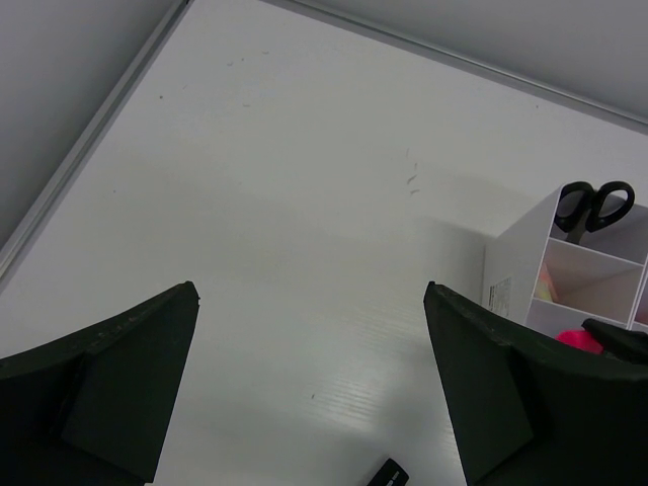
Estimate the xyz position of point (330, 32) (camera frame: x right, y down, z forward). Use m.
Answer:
(0.004, -0.301, 0.565)

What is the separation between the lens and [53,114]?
47.6cm

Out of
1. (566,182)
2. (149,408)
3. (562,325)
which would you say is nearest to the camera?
(149,408)

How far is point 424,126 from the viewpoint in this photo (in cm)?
52.5

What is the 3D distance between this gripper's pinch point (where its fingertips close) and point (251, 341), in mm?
254

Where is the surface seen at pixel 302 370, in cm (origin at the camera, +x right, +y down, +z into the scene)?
(-2.5, 12.2, 38.0)

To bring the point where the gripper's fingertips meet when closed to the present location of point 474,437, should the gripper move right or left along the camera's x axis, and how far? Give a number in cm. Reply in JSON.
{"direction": "right", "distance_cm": 4.5}

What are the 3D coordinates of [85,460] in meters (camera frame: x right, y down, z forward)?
(-0.050, 0.045, 0.081)

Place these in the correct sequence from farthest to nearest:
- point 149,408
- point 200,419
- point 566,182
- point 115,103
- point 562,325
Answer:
1. point 566,182
2. point 115,103
3. point 562,325
4. point 200,419
5. point 149,408

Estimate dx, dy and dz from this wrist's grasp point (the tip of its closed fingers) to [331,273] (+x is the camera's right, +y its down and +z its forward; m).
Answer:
(0.011, 0.014, 0.274)

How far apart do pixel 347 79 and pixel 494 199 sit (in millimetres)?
251

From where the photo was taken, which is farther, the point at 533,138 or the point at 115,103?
the point at 533,138

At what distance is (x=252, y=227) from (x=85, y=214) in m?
0.170

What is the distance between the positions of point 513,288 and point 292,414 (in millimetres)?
240

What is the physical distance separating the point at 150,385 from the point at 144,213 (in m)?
0.345

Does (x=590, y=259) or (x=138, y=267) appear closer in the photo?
(x=590, y=259)

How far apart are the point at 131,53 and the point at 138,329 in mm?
614

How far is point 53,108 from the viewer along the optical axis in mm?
474

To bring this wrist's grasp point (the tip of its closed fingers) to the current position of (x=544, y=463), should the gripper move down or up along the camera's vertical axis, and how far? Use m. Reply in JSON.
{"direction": "down", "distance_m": 0.022}

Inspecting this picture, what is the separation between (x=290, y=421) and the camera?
0.360m

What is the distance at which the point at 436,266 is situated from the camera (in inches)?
17.60

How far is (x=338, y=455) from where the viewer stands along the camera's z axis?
14.00 inches

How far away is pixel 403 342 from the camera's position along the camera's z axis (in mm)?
406

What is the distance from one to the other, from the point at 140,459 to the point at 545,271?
14.79 inches

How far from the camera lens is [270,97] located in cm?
50.2

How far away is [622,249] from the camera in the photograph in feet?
1.237
